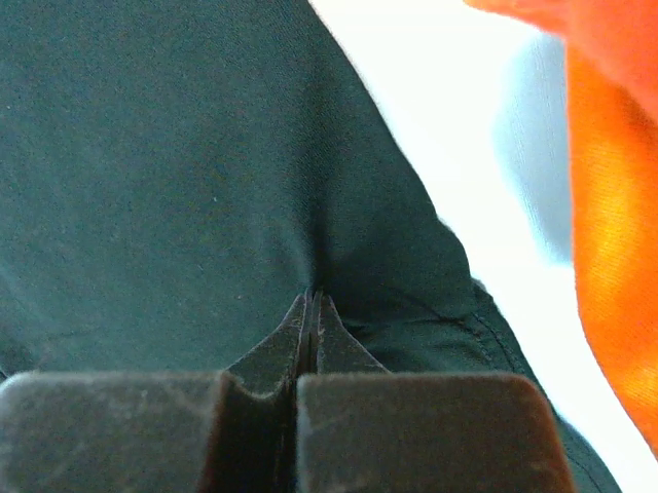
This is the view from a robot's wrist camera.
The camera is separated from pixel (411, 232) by 13 cm.
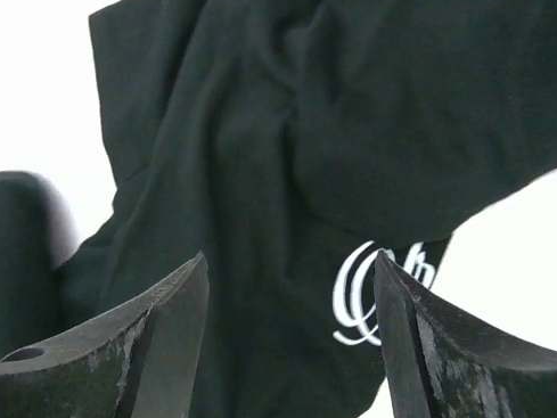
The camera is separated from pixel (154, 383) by 10 cm.
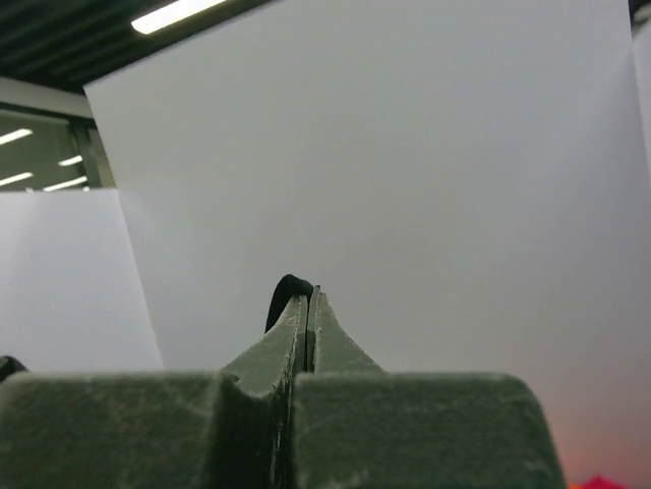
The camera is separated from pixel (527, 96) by 71 cm.
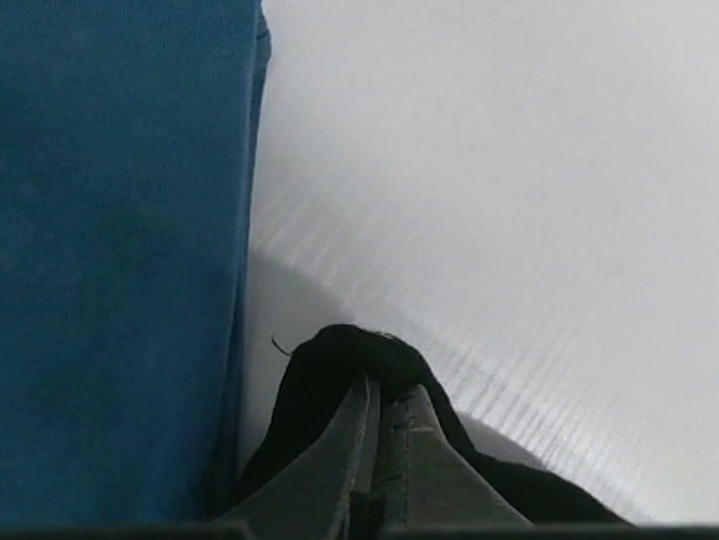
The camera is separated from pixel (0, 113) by 15 cm.
